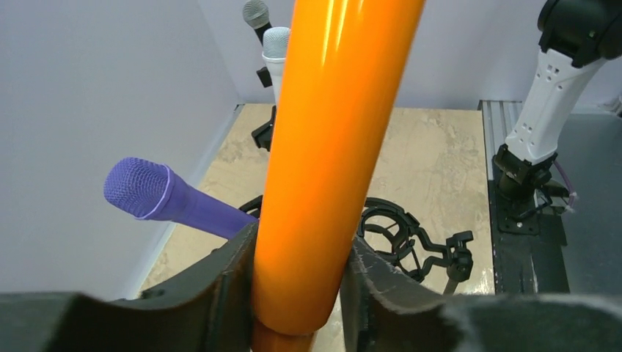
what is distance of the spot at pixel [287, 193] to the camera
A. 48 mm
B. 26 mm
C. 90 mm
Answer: C.
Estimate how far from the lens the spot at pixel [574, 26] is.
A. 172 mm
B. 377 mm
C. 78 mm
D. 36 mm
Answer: B.
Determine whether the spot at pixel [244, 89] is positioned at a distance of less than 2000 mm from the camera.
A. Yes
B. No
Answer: A.
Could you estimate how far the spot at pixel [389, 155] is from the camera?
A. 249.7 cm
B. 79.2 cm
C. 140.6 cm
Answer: B.
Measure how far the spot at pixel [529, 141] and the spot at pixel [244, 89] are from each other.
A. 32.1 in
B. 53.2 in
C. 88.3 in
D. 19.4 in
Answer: A.
